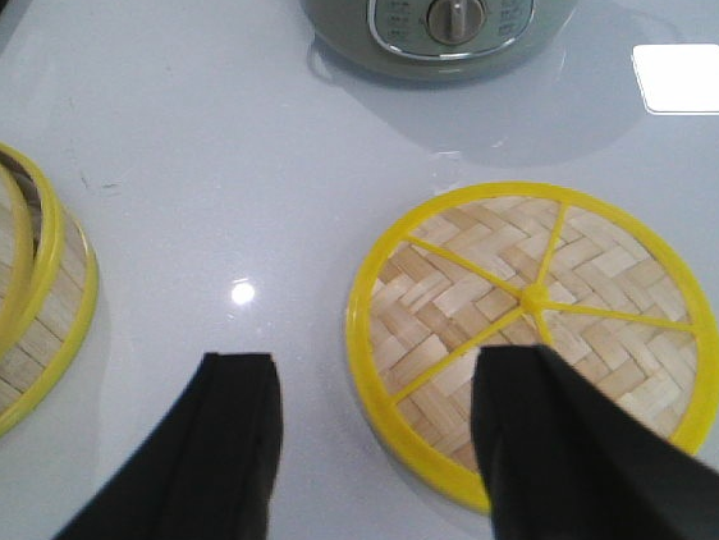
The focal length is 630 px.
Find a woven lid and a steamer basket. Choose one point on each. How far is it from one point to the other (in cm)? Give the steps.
Woven lid: at (493, 264), depth ≈ 39.0 cm
Steamer basket: at (50, 329), depth ≈ 37.7 cm
Offset in the image plane ≈ 26.9 cm
Depth offset = 39.0 - 37.7 = 1.3 cm
Distance = sqrt(offset in the image plane^2 + depth offset^2) = sqrt(26.9^2 + 1.3^2) = 26.9 cm
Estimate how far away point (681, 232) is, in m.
0.440
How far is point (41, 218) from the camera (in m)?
0.399
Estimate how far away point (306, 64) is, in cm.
55.8
